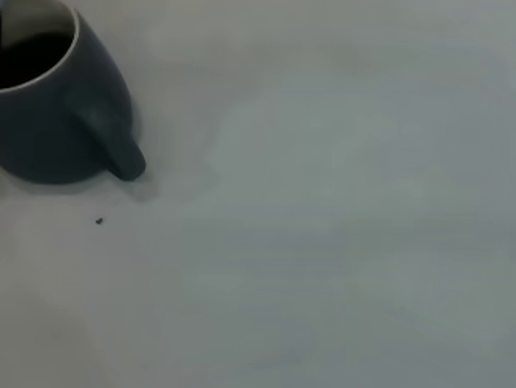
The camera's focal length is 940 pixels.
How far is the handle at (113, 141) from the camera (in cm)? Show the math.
Real size ≈ 5.8 cm
Edges: (85, 96), (135, 176)
Apparent size = √((135 - 85)² + (176 - 96)²) = 94 px
Depth = focal length · real size / apparent size = 940 · 5.8 / 94 = 58.0 cm
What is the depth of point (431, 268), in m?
0.554
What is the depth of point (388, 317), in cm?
54.0
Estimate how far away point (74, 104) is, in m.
0.552
